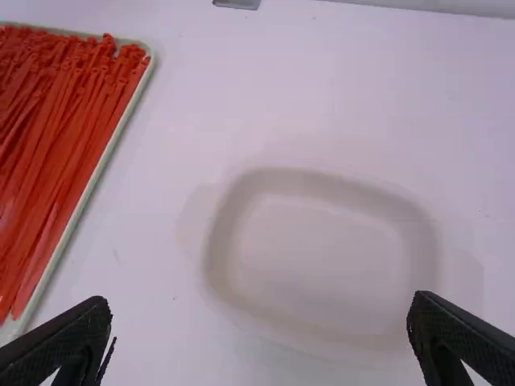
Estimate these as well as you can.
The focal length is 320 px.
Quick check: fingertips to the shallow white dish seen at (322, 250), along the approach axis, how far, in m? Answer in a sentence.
Depth-wise, along the approach, the shallow white dish seen at (322, 250) lies in front of the fingers by 0.17m.
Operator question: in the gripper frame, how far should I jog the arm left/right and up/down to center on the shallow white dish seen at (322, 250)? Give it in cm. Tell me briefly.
Shift 6cm to the right and 10cm down.
